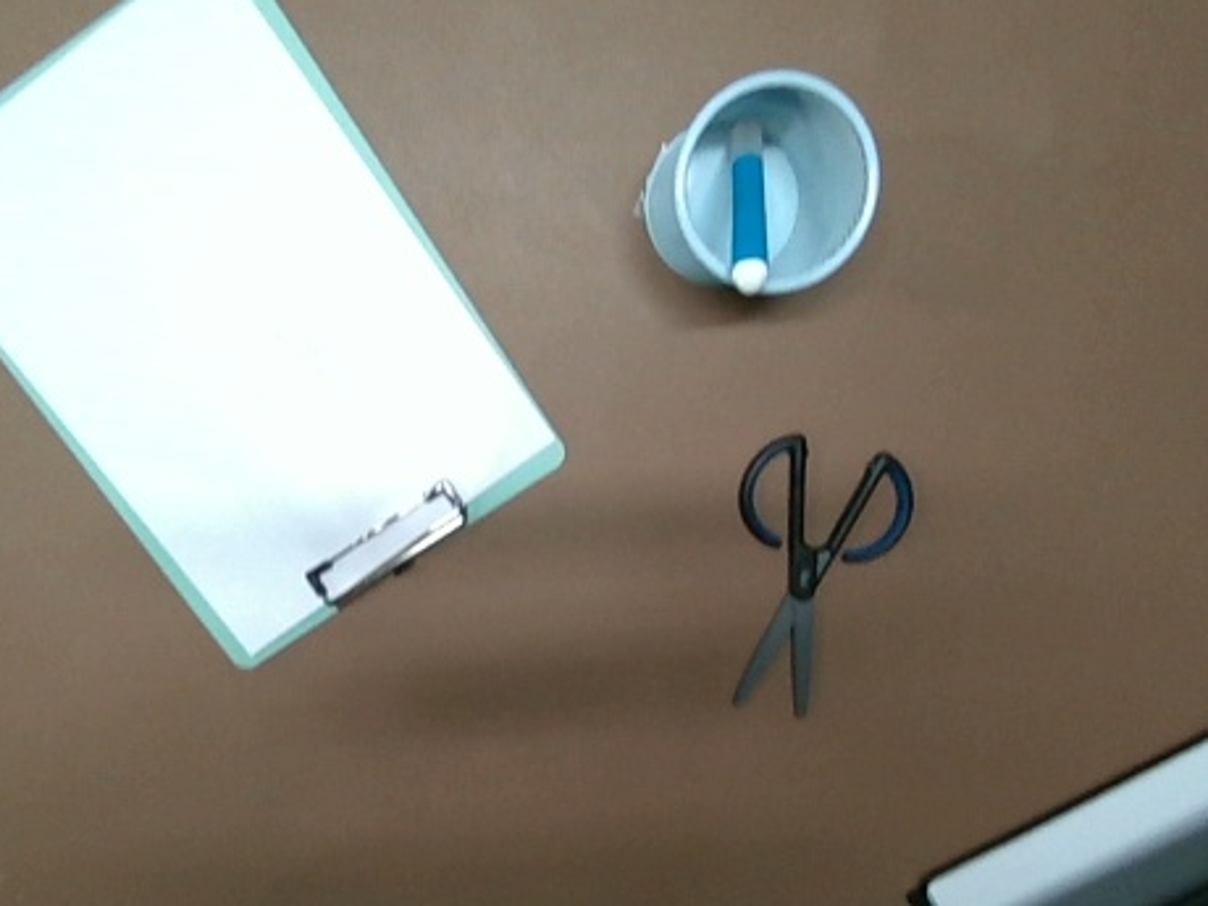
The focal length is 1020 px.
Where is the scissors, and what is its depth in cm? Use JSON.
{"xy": [804, 560], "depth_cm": 57.2}
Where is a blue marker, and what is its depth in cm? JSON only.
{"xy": [747, 143], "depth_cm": 49.7}
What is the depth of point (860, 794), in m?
0.609
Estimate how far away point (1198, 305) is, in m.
0.551
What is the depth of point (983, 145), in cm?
52.7
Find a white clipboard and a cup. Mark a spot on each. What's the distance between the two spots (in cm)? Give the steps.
White clipboard: at (169, 227), depth ≈ 51.9 cm
Cup: at (818, 153), depth ≈ 47.6 cm
Difference across the image ≈ 32.1 cm
Depth difference = 51.9 - 47.6 = 4.3 cm
Distance = sqrt(difference across the image^2 + depth difference^2) = sqrt(32.1^2 + 4.3^2) = 32.4 cm
